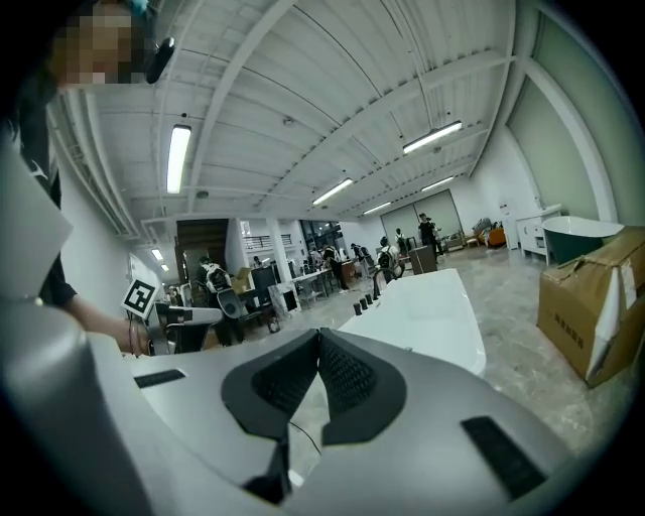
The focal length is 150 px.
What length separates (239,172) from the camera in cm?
238.9

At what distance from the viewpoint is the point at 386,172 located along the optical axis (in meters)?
3.68

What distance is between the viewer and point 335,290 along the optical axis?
5.10 m

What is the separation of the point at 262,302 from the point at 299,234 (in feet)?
8.81

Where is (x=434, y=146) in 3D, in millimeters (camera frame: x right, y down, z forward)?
(2463, -2392, 2422)

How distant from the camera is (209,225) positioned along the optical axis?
350.9 cm

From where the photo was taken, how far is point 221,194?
2.80 m

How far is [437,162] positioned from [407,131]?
2329 millimetres

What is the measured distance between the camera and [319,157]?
2.46 m

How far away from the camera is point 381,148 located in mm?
2708

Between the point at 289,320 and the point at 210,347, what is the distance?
1.68 m

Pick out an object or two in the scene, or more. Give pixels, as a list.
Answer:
- bathtub [574, 242]

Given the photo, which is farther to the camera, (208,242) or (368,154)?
(208,242)

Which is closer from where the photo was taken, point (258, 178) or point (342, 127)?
point (342, 127)

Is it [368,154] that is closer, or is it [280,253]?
[368,154]

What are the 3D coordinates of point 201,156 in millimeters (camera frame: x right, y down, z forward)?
(-1628, -1353, 1517)

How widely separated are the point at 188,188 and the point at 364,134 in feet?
10.70

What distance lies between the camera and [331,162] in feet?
9.64
